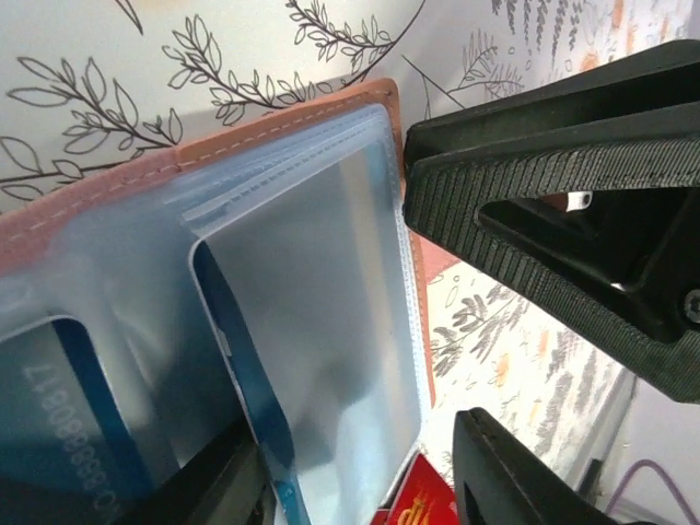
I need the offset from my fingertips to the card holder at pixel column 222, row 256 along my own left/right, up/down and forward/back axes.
2.4cm left; 4.0cm up; 0.3cm back
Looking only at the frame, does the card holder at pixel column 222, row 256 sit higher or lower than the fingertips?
higher
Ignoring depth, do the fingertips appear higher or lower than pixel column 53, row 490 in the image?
higher
